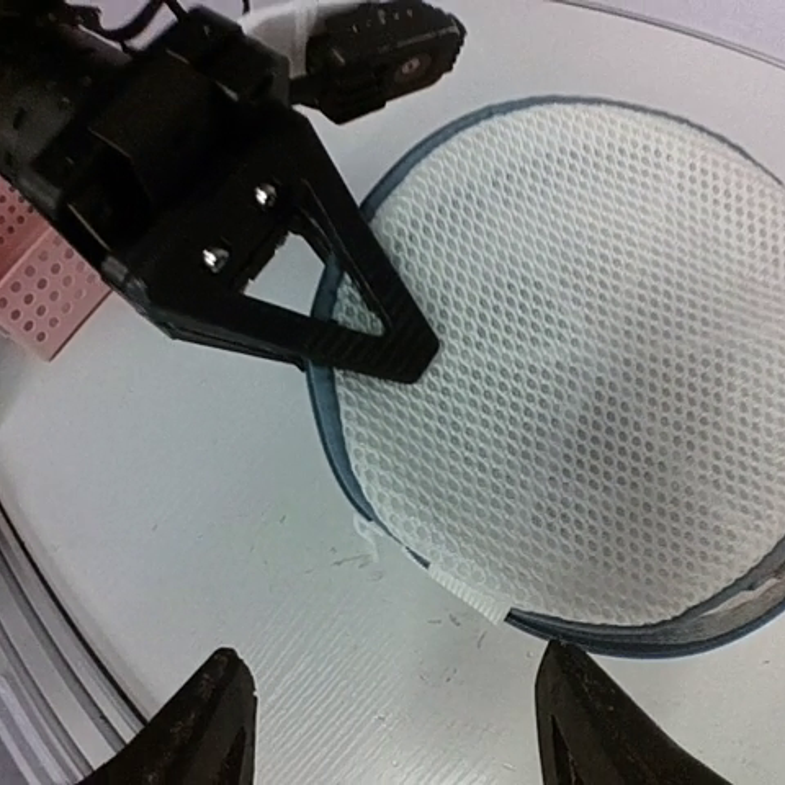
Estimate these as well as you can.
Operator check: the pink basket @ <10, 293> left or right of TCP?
Left.
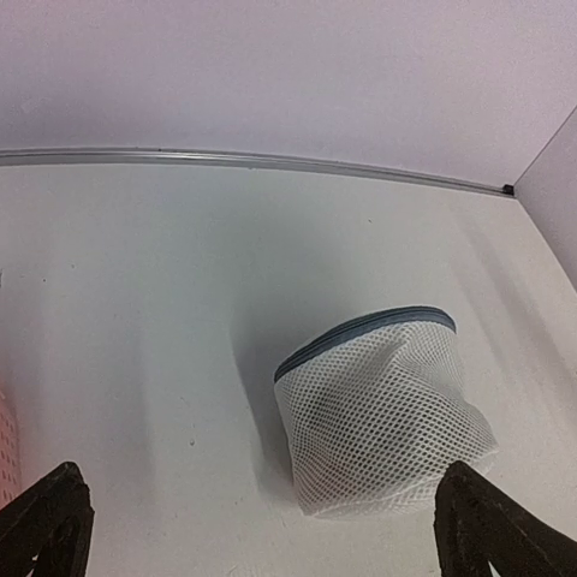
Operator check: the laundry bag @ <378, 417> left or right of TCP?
Right.
